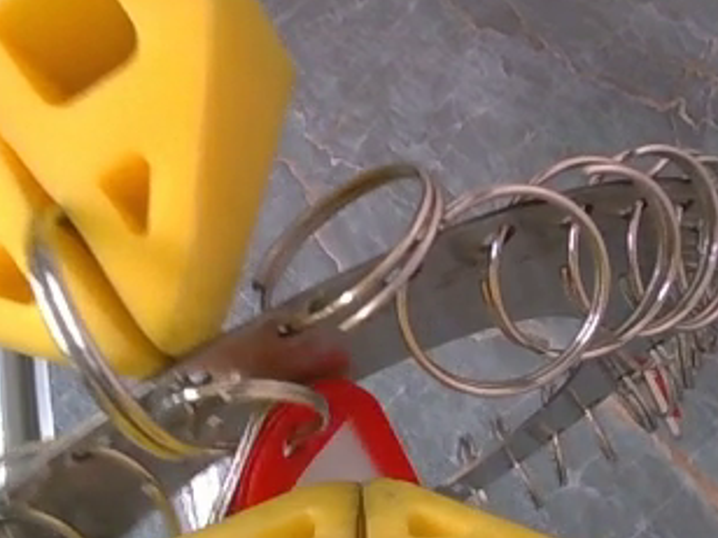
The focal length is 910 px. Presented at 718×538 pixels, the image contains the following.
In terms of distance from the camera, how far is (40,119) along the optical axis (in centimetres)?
7.6

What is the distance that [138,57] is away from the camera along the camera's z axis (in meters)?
0.08

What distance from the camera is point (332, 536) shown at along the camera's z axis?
7.9 cm

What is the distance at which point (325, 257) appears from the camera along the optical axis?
1.053ft

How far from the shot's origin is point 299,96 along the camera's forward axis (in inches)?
14.04

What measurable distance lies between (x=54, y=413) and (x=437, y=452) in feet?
0.46

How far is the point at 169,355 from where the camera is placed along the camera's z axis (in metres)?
0.08

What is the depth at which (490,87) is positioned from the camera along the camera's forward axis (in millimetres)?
332

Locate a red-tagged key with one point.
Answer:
(341,441)

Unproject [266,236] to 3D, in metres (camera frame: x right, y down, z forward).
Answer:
(-0.033, -0.012, 0.332)

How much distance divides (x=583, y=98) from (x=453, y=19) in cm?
6.6

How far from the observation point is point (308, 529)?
8.2 centimetres

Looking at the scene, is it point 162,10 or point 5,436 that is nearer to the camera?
point 162,10

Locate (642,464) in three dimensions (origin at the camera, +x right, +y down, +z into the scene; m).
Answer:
(0.079, 0.054, 0.261)
